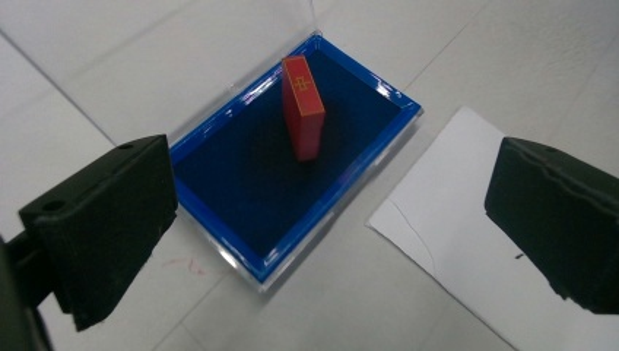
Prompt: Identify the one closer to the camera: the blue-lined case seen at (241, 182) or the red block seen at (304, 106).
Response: The red block.

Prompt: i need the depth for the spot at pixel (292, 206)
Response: Around 0.157 meters.

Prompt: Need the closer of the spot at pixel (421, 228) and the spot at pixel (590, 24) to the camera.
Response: The spot at pixel (421, 228).

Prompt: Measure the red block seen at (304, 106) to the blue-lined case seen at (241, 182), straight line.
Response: Around 0.053 meters.

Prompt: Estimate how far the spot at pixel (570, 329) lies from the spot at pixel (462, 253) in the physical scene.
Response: Around 0.060 meters.

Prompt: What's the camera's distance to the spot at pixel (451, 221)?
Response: Around 0.174 meters.

